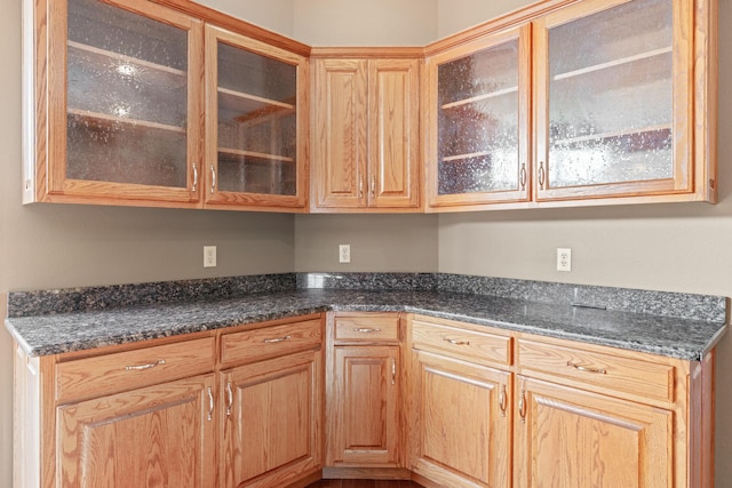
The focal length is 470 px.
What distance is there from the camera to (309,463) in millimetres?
2188

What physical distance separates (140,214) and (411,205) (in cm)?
133

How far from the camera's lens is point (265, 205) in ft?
7.70

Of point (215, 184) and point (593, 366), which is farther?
point (215, 184)

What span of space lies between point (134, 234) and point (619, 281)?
2219 millimetres

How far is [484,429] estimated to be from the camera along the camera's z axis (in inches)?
75.6

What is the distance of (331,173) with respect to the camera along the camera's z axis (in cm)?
251

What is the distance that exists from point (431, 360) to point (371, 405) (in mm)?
390

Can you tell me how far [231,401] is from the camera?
1.88m

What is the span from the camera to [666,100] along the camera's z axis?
1.70 metres

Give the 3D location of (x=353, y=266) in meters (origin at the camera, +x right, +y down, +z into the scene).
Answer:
(-0.07, 0.14, 2.84)

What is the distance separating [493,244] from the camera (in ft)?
8.45

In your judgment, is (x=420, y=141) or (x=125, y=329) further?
(x=420, y=141)

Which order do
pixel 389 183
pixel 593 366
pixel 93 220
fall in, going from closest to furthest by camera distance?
pixel 593 366
pixel 93 220
pixel 389 183

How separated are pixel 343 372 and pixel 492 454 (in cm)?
74

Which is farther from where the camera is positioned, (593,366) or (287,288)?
(287,288)

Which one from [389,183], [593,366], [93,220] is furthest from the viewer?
[389,183]

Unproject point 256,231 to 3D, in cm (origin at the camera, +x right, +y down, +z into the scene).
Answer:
(-63, -7, 270)

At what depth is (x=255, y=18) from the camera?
269 centimetres

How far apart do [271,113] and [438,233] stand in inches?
47.3

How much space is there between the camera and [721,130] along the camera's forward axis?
180 cm

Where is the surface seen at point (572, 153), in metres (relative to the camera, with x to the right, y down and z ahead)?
(0.85, -0.37, 1.95)

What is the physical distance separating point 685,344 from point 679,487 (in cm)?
44
